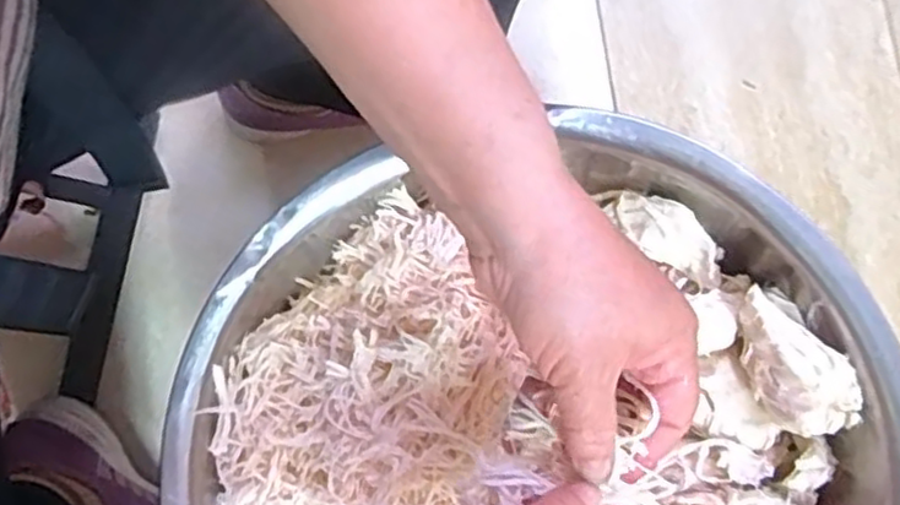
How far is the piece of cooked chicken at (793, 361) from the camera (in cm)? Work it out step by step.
Edge pixels: (738, 318), (861, 418)
Real size ≈ 7.5 cm
Size in pixels = √((861 - 738)² + (418 - 318)²) = 159 px
Focal length ≈ 800 px
Distance = focal length × real size / size in pixels = 800 × 7.5 / 159 = 37.7 cm
